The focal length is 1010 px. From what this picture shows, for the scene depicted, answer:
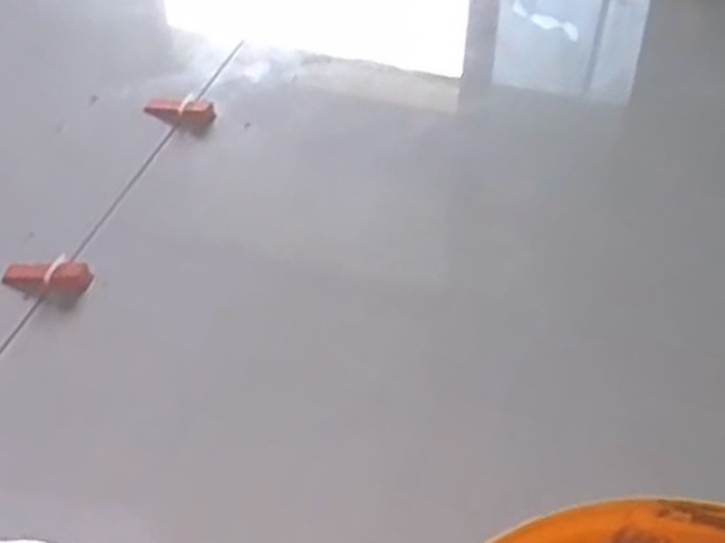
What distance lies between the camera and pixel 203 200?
0.943 metres

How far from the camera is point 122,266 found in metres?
0.879

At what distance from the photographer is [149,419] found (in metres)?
0.789

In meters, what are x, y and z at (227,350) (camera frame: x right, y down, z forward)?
(-0.116, 0.068, 0.868)

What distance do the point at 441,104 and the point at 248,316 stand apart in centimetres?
30.4

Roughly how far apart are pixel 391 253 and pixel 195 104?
10.26 inches

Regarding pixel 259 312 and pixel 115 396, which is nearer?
pixel 115 396

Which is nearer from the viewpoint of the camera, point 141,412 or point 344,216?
point 141,412

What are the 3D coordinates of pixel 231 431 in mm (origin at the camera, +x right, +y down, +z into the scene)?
(-105, 129, 810)

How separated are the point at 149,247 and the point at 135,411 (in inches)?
6.74

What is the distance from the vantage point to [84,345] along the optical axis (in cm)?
81.7

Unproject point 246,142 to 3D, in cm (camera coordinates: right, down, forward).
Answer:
(-11.5, -12.8, 99.6)

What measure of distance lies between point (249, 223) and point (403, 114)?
0.203m

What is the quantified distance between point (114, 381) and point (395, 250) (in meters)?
0.288

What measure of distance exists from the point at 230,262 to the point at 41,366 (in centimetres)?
19.9

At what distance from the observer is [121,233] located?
2.969 feet

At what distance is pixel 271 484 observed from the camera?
2.555 feet

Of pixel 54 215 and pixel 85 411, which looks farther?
pixel 54 215

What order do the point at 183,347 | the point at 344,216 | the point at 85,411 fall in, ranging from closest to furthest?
the point at 85,411 < the point at 183,347 < the point at 344,216

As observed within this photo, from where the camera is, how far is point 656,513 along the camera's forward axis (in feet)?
1.331

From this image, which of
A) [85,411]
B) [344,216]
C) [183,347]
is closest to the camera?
[85,411]

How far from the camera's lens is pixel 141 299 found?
86.7 centimetres

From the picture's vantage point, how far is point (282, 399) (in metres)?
0.850
